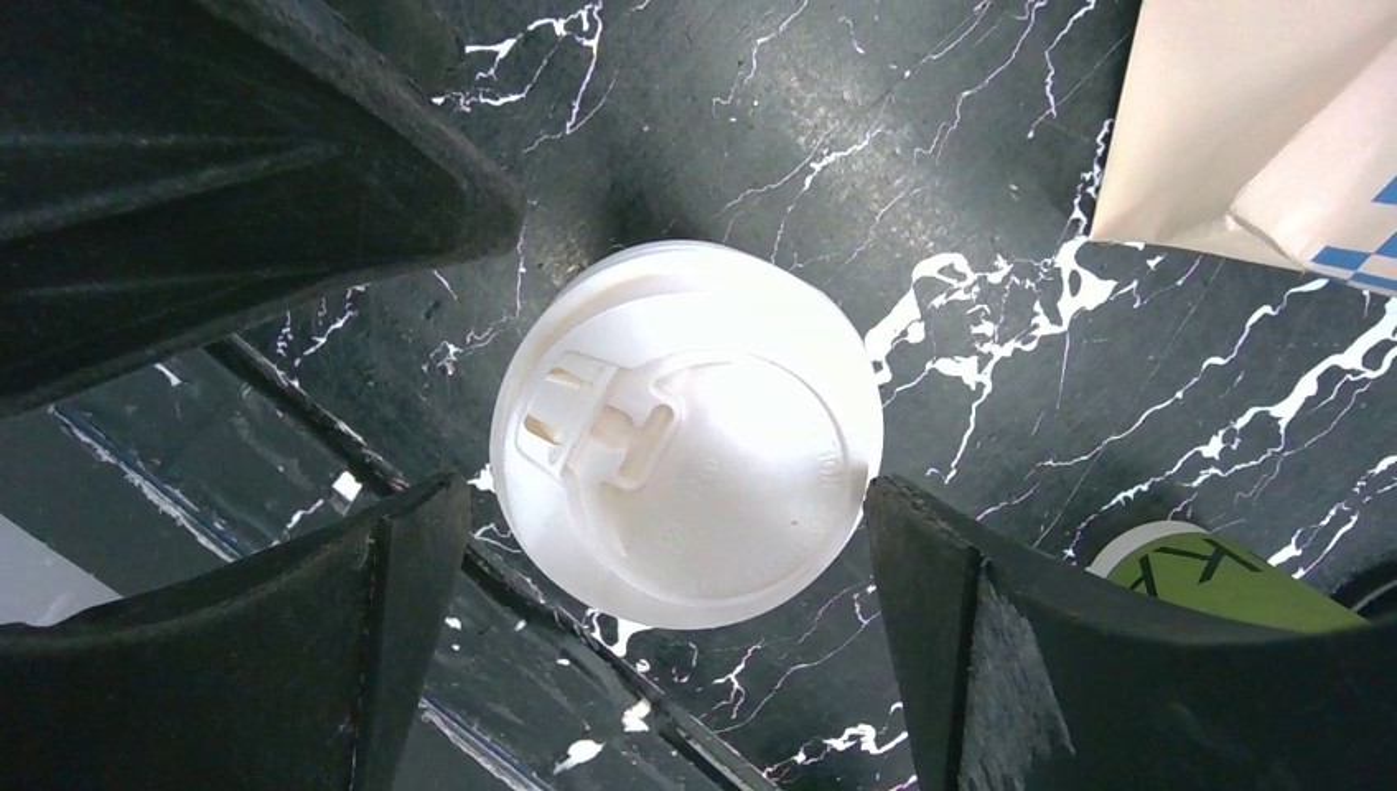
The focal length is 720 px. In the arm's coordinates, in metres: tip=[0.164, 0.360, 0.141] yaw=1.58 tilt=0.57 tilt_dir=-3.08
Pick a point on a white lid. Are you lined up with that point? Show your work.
White lid: pixel (686, 432)
Going straight down, the gripper lands at: (663, 479)
Gap right in the image ≈ 0.005 m
Gap up in the image ≈ 0.011 m
Image right, in the arm's axes = (cos(yaw), sin(yaw)) = (cos(1.58), sin(1.58)) = (-0.009, 1.000)
Image up, in the arm's axes = (-sin(yaw), cos(yaw)) = (-1.000, -0.009)
Move = gap right × image right + gap up × image up = 0.005 × (-0.009, 1.000) + 0.011 × (-1.000, -0.009) = (-0.011, 0.005) m
New position = tip + move = (0.164, 0.360) + (-0.011, 0.005) = (0.153, 0.365) m
Length of the move = √((-0.011)² + 0.005²) = 0.012 m
Lined up (within 0.02 m)? 0.012 < 0.02, so yes
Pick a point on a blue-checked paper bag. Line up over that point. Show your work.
Blue-checked paper bag: pixel (1254, 140)
Going straight down, the gripper lands at: (663, 479)
Gap right in the image ≈ 0.157 m
Gap up in the image ≈ 0.071 m
Image right, in the arm's axes = (cos(yaw), sin(yaw)) = (cos(1.58), sin(1.58)) = (-0.009, 1.000)
Image up, in the arm's axes = (-sin(yaw), cos(yaw)) = (-1.000, -0.009)
Move = gap right × image right + gap up × image up = 0.157 × (-0.009, 1.000) + 0.071 × (-1.000, -0.009) = (-0.072, 0.156) m
New position = tip + move = (0.164, 0.360) + (-0.072, 0.156) = (0.092, 0.516) m
Length of the move = √((-0.072)² + 0.156²) = 0.172 m
Already lined up (within 0.02 m)? 0.172 ≥ 0.02, so no
